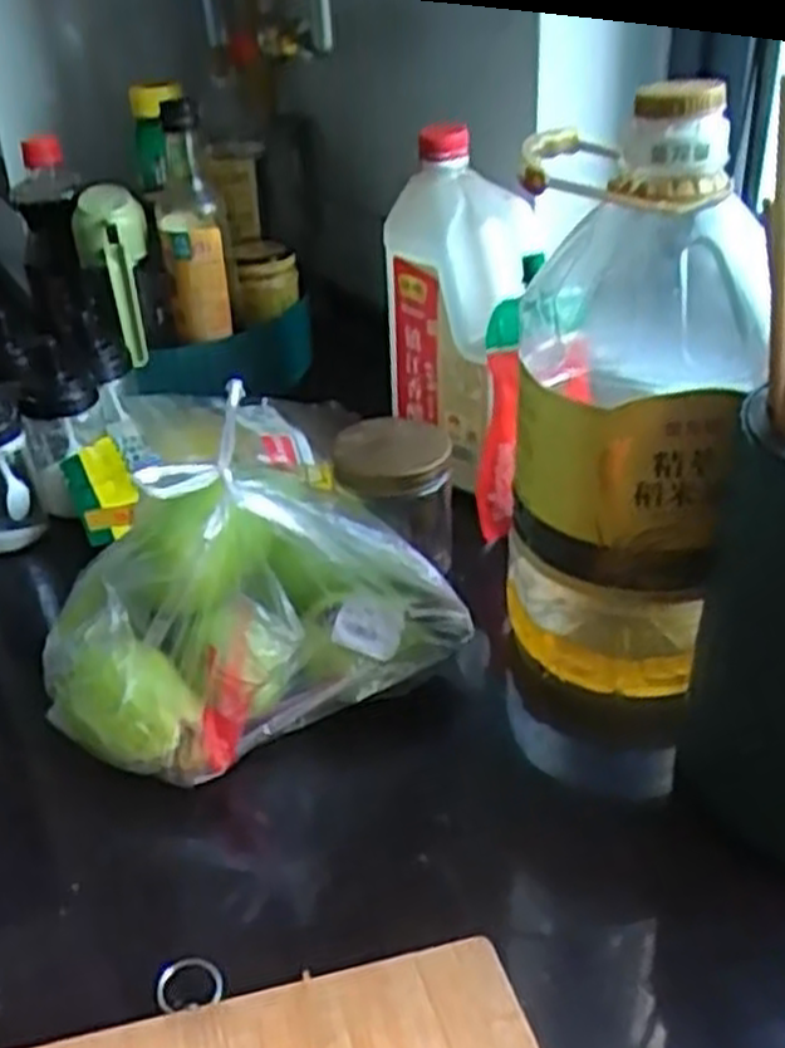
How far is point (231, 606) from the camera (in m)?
0.513
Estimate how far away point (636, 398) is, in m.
0.530
